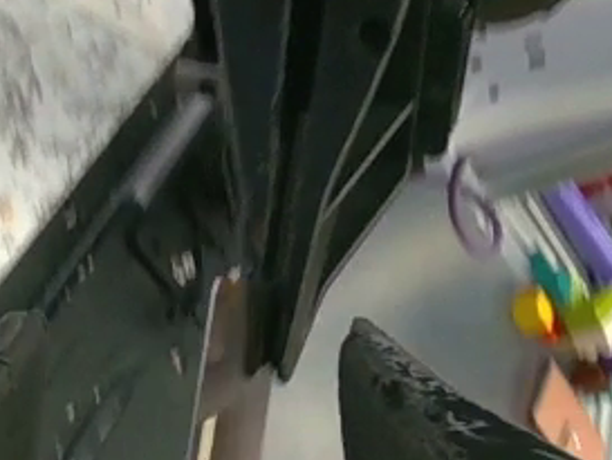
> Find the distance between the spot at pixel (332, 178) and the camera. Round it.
Roughly 21 centimeters from the viewpoint.
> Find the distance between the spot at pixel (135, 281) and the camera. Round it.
Roughly 53 centimeters from the viewpoint.
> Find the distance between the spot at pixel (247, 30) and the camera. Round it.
Roughly 21 centimeters from the viewpoint.
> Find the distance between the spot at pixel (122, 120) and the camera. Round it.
Roughly 56 centimeters from the viewpoint.
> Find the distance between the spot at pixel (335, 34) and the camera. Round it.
Roughly 21 centimeters from the viewpoint.
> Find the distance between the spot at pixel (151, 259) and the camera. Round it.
Roughly 54 centimeters from the viewpoint.
